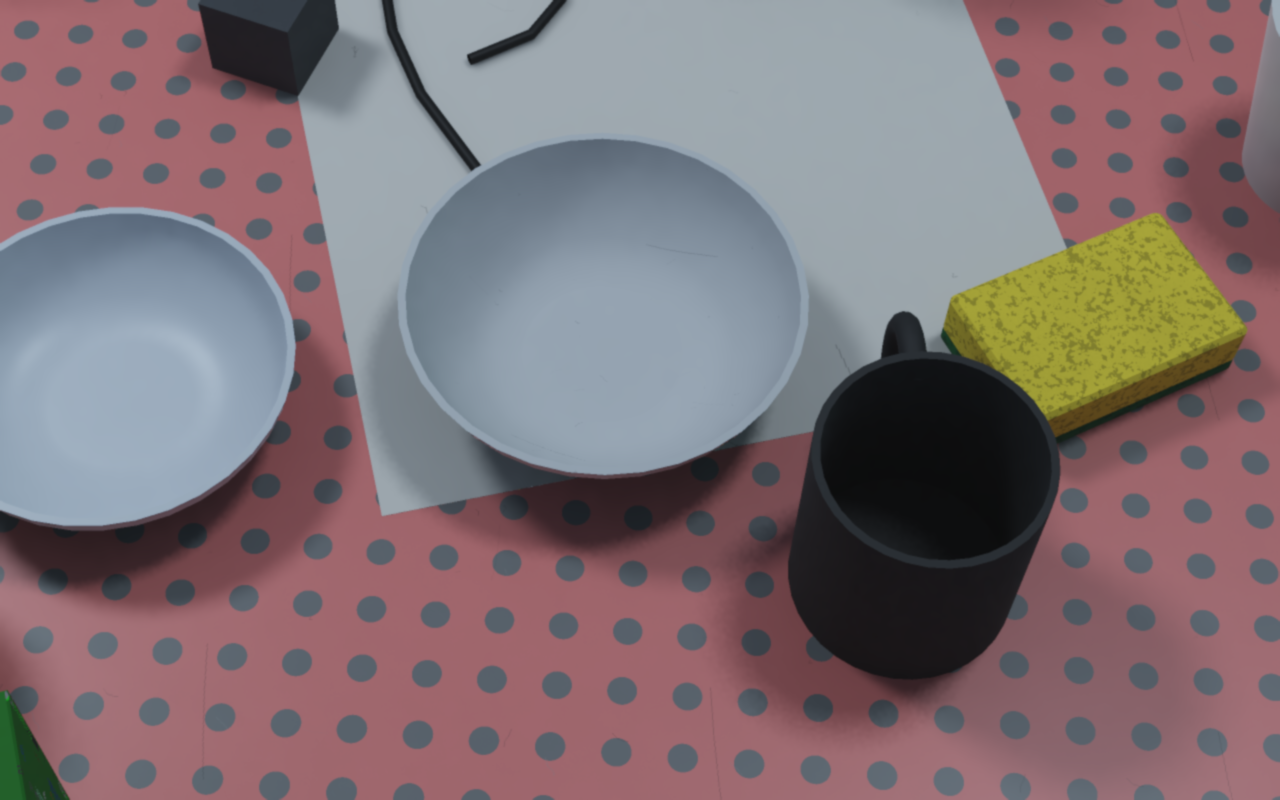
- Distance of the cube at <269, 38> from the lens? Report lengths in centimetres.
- 87.6 centimetres.
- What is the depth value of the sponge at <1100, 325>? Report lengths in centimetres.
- 81.9 centimetres.
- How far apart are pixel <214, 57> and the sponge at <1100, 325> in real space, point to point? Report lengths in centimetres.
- 38.9 centimetres.
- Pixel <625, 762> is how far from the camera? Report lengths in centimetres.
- 75.1 centimetres.
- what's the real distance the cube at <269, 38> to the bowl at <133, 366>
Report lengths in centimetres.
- 15.3 centimetres.
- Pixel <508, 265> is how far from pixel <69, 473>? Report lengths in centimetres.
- 18.9 centimetres.
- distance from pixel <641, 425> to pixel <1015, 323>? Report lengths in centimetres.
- 15.1 centimetres.
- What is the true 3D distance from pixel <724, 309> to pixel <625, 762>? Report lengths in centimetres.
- 19.1 centimetres.
